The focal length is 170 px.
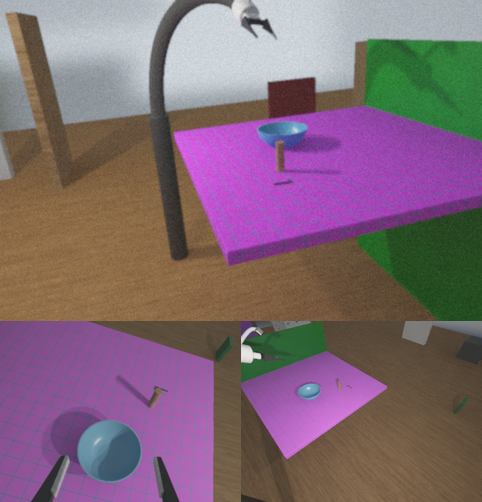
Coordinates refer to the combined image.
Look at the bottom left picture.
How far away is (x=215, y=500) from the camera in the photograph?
43.18 inches

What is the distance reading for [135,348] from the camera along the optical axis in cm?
67.0

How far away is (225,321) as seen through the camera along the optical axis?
221.5 cm

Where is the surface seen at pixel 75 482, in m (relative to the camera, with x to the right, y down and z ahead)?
(-0.113, 0.179, 0.407)

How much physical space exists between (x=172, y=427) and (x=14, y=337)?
616mm

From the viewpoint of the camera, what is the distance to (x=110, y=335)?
0.688 metres

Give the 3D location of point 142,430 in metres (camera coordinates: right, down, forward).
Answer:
(0.066, 0.060, 0.500)

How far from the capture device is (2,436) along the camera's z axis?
44.2 cm

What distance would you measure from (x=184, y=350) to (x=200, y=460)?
163.9 centimetres

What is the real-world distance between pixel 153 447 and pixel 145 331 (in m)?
1.716

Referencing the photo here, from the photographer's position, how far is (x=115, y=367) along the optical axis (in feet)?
1.995

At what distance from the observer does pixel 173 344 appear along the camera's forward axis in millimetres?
1851

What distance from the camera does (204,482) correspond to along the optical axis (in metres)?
0.446

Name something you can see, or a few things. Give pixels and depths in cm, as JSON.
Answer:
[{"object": "bowl", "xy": [109, 451], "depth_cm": 45.3}, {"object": "cylinder", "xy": [155, 398], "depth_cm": 49.4}]

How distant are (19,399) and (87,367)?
229mm
